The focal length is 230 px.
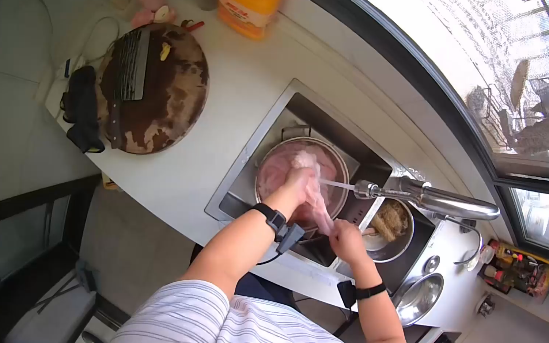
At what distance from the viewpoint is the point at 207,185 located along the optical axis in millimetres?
536

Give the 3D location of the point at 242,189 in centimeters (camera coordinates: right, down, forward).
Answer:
(-10.6, 5.9, 74.4)

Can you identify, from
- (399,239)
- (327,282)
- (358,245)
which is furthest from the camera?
(399,239)

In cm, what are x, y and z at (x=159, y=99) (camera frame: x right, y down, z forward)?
(-27.4, -16.3, 45.9)

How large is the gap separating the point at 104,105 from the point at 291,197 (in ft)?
1.70

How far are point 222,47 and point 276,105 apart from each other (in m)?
0.20

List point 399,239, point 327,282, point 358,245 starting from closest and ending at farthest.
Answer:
point 358,245
point 327,282
point 399,239

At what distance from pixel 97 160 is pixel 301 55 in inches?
24.53

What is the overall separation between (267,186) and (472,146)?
24.89 inches

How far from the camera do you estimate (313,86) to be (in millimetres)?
526

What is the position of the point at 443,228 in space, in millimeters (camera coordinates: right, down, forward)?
(639, 231, 663)

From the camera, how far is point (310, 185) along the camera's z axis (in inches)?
20.82

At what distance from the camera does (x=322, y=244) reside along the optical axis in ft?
2.41

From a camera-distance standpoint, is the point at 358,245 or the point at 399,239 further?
the point at 399,239

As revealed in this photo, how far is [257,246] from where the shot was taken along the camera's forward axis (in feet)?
1.32

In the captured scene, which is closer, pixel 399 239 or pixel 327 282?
pixel 327 282

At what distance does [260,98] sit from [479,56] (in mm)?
729

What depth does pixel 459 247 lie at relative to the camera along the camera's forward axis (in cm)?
69.6

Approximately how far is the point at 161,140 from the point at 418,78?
1.931 ft

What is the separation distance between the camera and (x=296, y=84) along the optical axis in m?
0.53

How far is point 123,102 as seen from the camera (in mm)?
439

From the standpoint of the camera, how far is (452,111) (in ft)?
1.25
